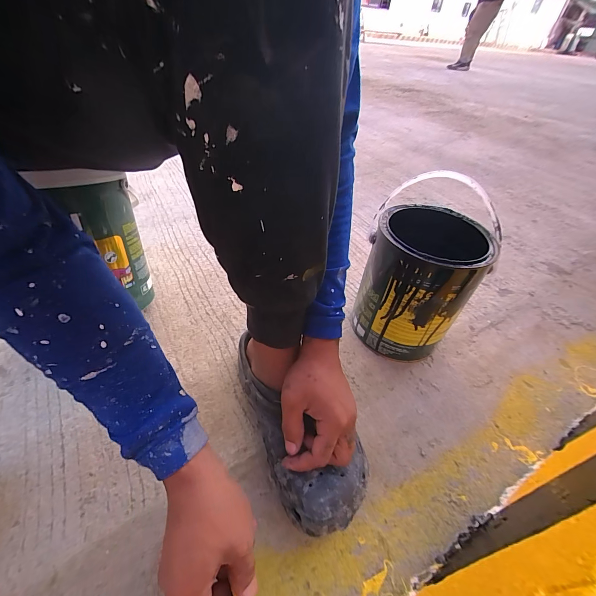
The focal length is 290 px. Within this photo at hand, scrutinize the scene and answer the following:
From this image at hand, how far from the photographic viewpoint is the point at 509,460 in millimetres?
414

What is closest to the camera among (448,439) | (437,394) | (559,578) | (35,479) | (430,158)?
(559,578)

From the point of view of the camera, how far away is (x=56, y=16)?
0.607 ft

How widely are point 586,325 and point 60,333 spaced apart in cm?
86.7

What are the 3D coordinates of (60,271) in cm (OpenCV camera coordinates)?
(-20.3, -2.3, 25.2)

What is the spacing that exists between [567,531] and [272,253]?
31.4 centimetres

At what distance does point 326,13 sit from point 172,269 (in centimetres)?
56.5

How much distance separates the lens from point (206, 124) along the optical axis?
6.51 inches

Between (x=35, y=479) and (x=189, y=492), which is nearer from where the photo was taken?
(x=189, y=492)

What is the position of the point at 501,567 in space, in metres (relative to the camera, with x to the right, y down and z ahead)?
(0.169, 0.223, 0.244)

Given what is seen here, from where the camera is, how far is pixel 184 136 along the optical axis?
18.7 centimetres

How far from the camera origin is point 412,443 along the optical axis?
0.41 meters

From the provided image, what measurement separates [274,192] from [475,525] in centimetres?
44.0

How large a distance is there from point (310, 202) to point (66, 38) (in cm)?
19.5

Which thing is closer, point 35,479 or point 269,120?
point 269,120

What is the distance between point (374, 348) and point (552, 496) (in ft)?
0.89

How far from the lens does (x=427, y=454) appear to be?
0.41 m

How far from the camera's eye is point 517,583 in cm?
21.0

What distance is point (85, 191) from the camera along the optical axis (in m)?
0.39

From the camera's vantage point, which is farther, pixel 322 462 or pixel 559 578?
pixel 322 462

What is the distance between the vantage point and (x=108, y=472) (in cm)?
35.0

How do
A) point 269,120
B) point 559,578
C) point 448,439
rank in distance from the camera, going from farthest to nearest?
point 448,439
point 559,578
point 269,120

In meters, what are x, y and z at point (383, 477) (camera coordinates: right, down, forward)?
(0.111, 0.232, 0.381)
